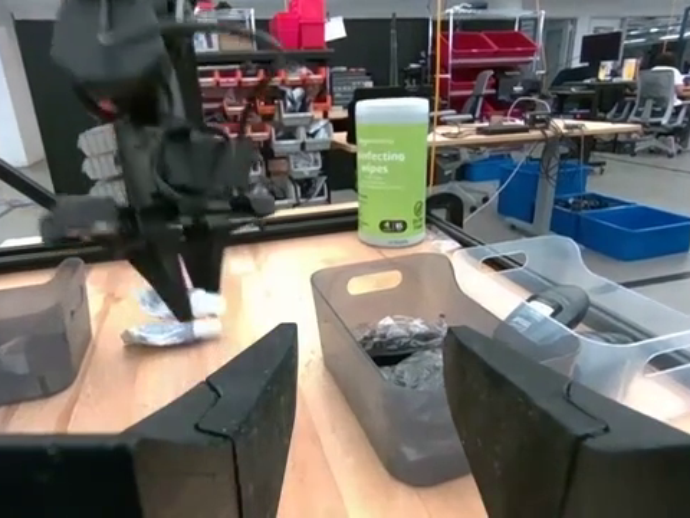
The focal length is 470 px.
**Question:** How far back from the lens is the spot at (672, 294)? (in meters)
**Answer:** The spot at (672, 294) sits about 2.353 m away.

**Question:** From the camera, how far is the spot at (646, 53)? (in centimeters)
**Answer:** The spot at (646, 53) sits about 528.4 cm away.

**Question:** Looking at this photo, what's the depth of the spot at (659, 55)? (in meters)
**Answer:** 5.266 m or so.

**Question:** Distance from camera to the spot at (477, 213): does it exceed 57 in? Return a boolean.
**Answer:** True

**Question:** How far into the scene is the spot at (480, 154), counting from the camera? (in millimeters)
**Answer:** 3713 mm or so.

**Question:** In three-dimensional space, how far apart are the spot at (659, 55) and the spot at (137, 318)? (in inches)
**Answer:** About 253.6 in.

